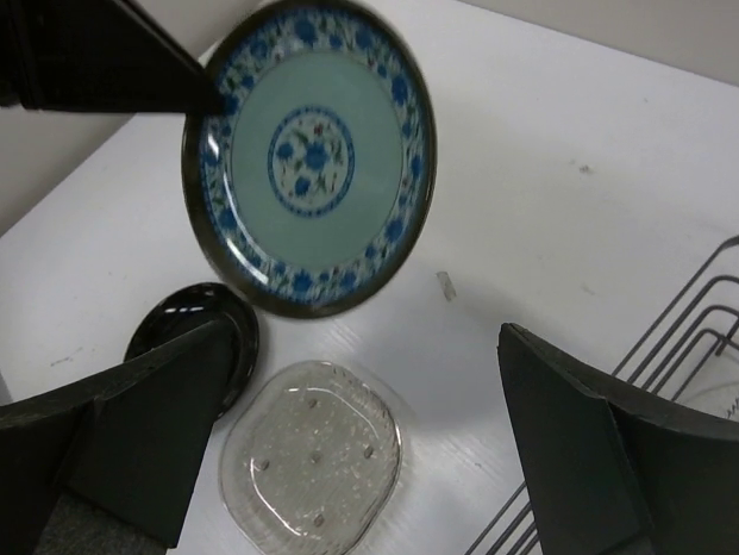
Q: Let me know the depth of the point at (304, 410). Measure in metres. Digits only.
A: 0.399
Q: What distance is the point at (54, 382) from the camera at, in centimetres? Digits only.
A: 50.0
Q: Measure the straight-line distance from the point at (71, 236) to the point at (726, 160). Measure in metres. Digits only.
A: 0.719
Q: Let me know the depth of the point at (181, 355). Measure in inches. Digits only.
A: 4.5
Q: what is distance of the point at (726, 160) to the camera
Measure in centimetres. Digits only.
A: 38.2
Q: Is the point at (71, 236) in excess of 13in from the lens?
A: Yes
